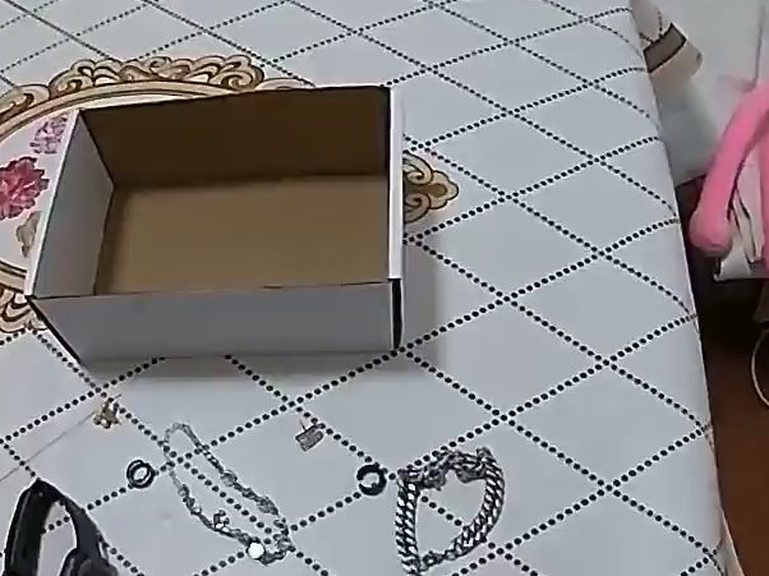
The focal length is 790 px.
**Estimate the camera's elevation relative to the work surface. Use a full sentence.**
The lens's height over the work surface is 36.8 cm.

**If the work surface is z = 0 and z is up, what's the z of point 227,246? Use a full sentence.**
Measured up from the work surface, point 227,246 is at 0.0 cm.

